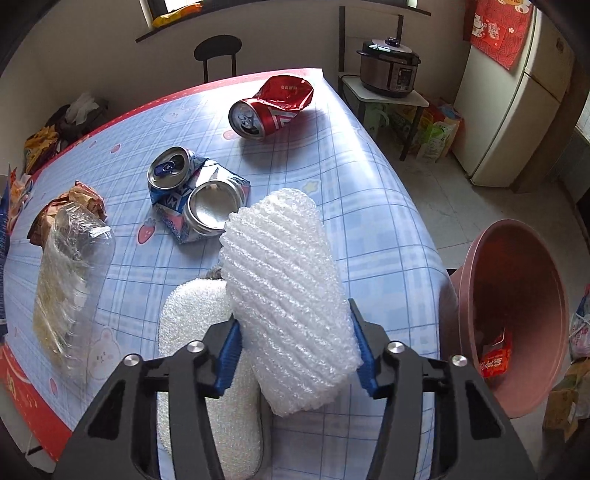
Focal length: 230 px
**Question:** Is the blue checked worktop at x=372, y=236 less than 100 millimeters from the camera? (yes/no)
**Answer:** no

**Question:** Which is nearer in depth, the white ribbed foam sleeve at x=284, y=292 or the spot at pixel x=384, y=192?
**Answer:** the white ribbed foam sleeve at x=284, y=292

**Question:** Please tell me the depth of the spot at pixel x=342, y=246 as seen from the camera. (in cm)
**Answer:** 15.4 centimeters

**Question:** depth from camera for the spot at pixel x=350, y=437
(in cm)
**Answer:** 9.4 centimeters

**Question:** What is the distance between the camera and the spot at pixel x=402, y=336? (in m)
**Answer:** 0.108 meters

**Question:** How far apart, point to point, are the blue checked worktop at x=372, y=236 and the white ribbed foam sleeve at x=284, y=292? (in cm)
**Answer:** 7.9 centimeters

